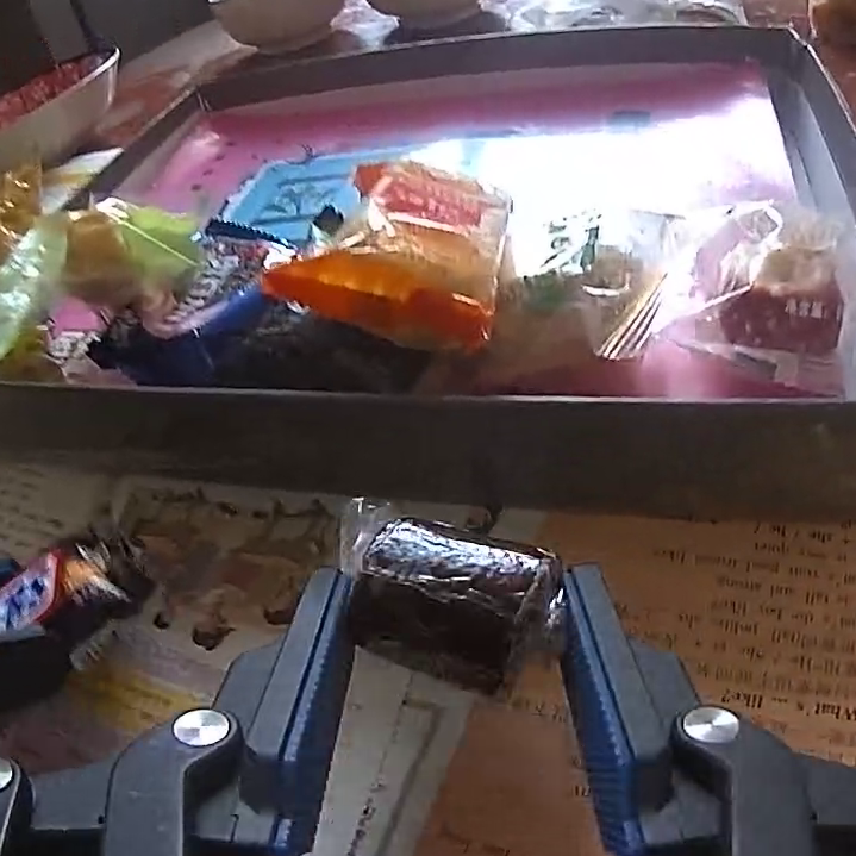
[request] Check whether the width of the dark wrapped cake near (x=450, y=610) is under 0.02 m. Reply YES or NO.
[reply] NO
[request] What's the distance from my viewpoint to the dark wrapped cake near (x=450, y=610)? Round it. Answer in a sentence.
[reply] The dark wrapped cake near (x=450, y=610) is at a depth of 4 in.
